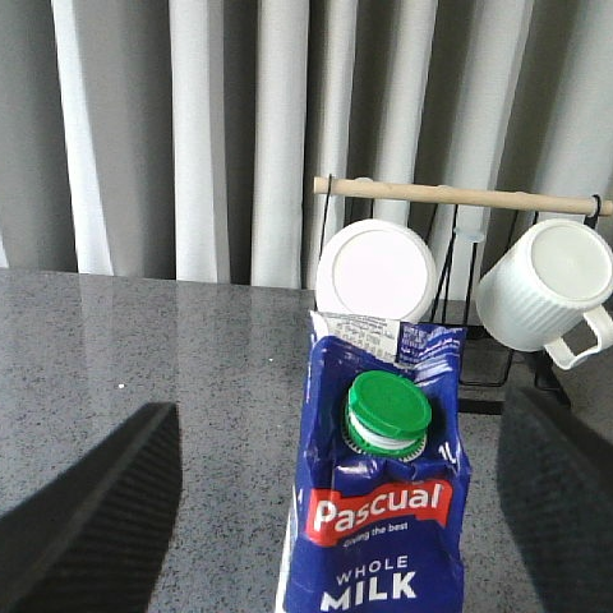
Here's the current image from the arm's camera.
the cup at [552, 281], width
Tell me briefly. 9.9 cm, roughly.
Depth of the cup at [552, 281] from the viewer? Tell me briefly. 45.4 cm, roughly.
